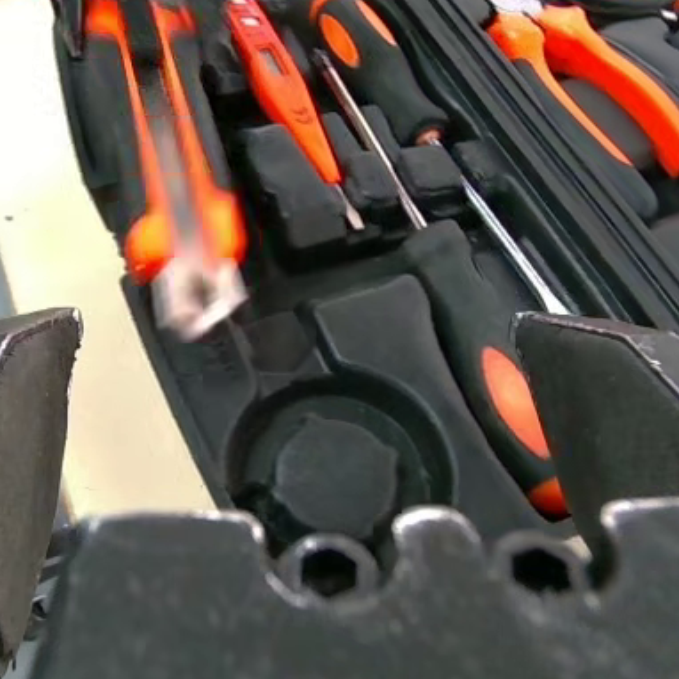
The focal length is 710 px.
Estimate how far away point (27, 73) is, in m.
0.284
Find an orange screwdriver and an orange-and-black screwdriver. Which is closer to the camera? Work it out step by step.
Orange screwdriver: at (281, 91), depth ≈ 25.2 cm
Orange-and-black screwdriver: at (155, 137), depth ≈ 20.8 cm
Comparison: 20.8 < 25.2
Closer: orange-and-black screwdriver
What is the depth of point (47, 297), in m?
0.227
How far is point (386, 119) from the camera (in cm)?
25.4
